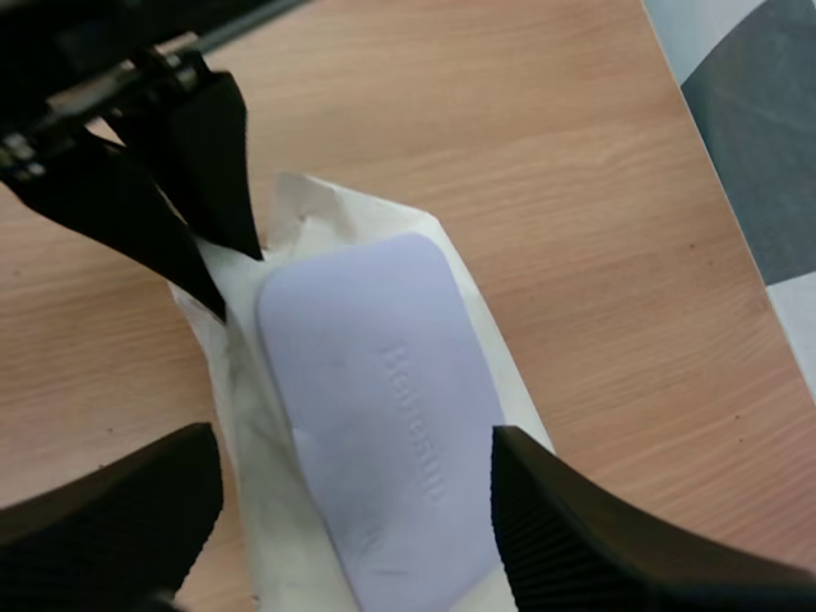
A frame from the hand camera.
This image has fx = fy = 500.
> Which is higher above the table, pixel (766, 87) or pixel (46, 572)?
pixel (46, 572)
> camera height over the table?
23.0cm
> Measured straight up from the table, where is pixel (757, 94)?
3.6cm
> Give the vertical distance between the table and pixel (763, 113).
3.5cm
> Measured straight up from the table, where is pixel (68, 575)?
14.8cm
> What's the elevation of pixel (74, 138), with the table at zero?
11.8cm
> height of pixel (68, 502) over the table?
14.4cm
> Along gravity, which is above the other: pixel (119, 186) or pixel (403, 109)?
pixel (119, 186)
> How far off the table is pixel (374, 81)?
0.0cm
